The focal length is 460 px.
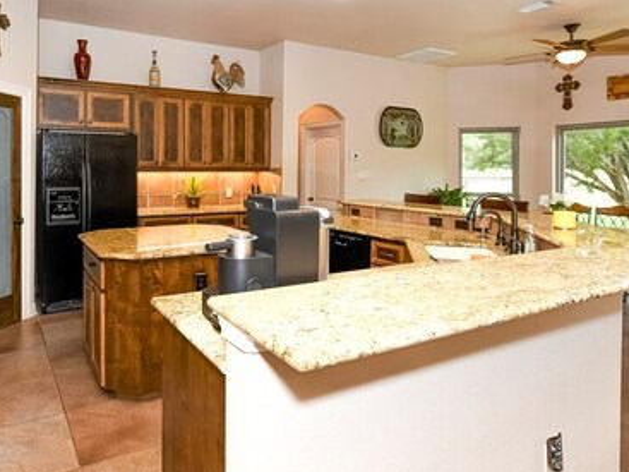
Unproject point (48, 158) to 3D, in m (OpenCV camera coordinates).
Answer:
(-2.40, -0.69, 3.74)

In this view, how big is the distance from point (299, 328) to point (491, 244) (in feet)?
8.16

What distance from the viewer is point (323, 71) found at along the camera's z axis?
5.71 meters

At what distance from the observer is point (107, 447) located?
7.26 ft

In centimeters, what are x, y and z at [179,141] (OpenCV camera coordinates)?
(-156, -108, 493)

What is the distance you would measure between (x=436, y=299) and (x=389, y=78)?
569 centimetres

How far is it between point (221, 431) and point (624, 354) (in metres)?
3.62

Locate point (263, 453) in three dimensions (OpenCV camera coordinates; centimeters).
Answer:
(-13, 49, 110)

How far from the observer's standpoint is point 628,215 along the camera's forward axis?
213 inches

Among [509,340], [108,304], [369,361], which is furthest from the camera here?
[108,304]

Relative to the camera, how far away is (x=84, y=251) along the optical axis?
2.93 m

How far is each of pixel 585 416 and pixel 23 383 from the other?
9.50 feet

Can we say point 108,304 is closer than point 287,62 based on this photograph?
Yes

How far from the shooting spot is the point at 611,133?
644 centimetres

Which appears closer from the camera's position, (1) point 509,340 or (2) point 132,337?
(1) point 509,340

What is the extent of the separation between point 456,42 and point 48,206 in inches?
190

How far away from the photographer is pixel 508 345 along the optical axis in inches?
61.5

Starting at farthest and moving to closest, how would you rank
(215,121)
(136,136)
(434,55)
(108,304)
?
(434,55), (215,121), (136,136), (108,304)

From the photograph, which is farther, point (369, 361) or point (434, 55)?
point (434, 55)

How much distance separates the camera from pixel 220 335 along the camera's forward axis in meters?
1.29

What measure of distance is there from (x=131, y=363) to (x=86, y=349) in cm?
68

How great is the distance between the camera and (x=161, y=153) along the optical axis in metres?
4.82

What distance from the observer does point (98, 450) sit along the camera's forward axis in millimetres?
2182
